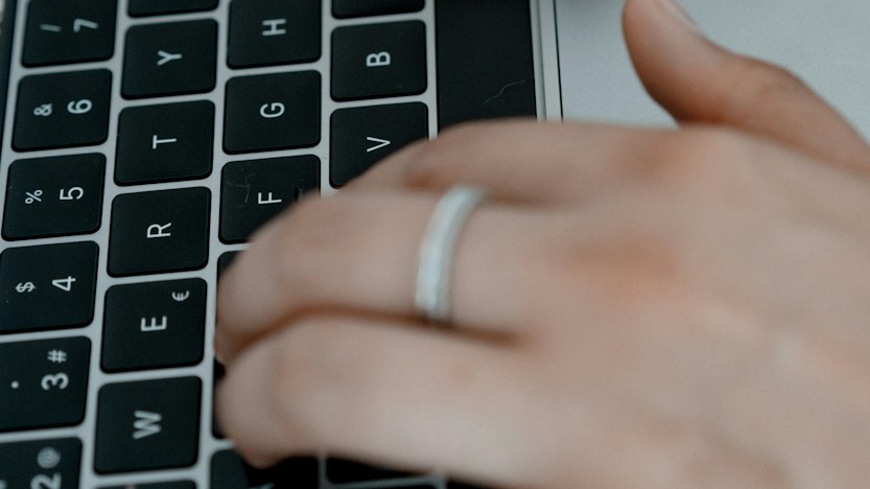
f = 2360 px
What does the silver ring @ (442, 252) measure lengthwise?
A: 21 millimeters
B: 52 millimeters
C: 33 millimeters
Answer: A: 21 millimeters
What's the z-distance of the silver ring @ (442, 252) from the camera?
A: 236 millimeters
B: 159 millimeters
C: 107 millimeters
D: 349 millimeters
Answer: D: 349 millimeters
